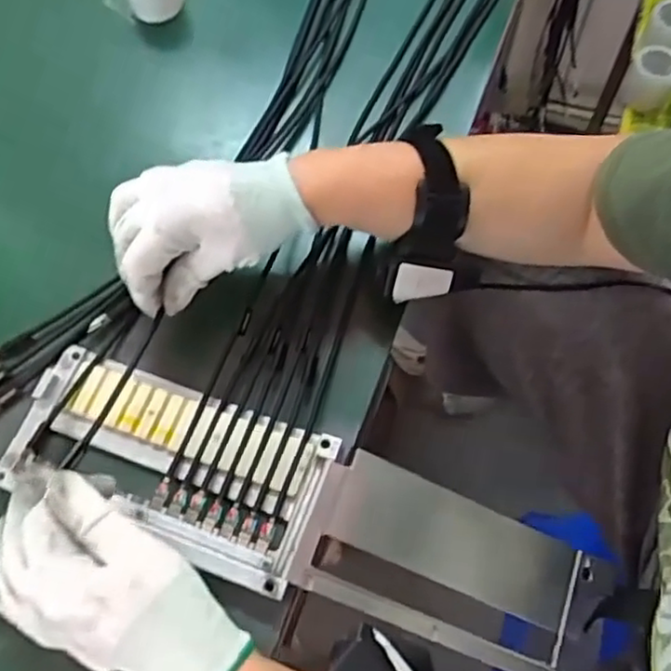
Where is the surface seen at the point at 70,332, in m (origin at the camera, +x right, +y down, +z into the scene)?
(-0.186, -0.002, 0.484)

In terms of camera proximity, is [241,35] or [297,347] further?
[241,35]

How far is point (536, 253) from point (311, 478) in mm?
214

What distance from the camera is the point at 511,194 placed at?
43.8 cm

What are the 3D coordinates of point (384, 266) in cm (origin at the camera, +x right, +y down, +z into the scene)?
(3.3, -4.6, 45.5)

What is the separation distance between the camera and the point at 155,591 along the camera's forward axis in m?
0.349

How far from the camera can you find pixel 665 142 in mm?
386

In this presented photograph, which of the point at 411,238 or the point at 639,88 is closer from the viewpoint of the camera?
the point at 411,238

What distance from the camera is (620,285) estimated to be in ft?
1.563

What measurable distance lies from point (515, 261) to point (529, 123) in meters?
0.977

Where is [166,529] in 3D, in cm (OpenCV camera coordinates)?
(-10.3, 11.8, 42.3)

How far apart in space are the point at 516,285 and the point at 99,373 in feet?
0.974

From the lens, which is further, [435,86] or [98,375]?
[435,86]

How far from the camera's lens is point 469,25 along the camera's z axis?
0.600m

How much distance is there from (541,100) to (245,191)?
906 millimetres

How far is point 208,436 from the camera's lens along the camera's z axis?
0.447 meters

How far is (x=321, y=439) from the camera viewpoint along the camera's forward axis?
0.433 meters

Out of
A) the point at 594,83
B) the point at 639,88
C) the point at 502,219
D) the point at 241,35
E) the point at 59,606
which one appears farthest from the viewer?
the point at 594,83

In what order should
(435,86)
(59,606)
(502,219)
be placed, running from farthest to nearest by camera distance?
(435,86), (502,219), (59,606)

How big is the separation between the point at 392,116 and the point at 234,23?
0.185m

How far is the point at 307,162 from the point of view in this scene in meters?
0.434

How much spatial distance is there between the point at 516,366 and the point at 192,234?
0.881 feet

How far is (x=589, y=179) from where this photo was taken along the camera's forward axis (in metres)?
0.434
